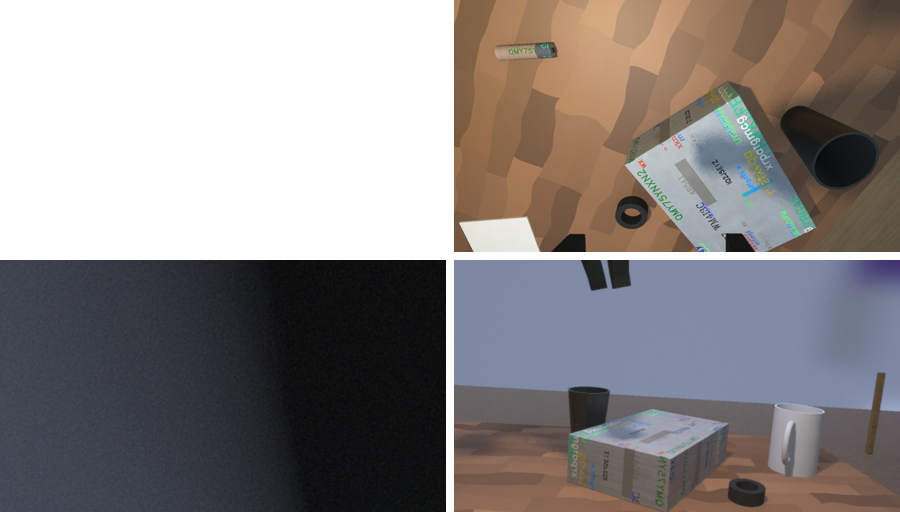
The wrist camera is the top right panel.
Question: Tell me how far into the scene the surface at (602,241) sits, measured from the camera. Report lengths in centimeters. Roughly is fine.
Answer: approx. 46 cm

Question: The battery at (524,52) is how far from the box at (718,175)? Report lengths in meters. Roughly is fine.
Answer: approx. 0.28 m

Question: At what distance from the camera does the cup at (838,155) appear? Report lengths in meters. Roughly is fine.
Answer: approx. 0.33 m

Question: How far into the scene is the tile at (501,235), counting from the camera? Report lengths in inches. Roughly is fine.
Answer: approx. 18 in

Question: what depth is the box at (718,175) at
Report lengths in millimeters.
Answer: approx. 335 mm

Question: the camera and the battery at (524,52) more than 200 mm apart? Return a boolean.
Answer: true

